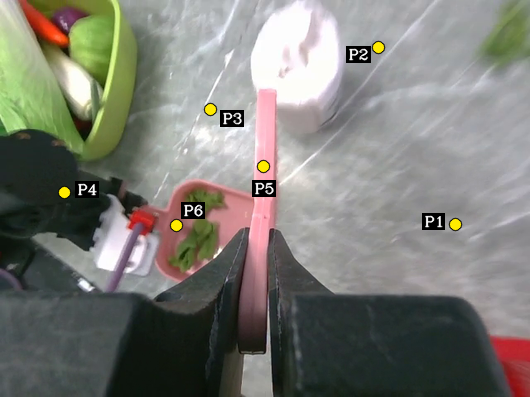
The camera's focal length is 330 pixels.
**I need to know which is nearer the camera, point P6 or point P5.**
point P5

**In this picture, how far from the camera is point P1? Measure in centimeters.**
39.9 centimetres

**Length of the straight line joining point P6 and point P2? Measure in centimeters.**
37.8 centimetres

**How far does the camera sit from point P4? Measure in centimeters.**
24.4 centimetres

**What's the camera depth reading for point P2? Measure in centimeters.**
45.4 centimetres

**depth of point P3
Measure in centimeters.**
50.5 centimetres

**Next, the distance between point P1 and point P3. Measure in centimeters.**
37.8 centimetres

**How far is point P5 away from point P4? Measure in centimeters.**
17.6 centimetres

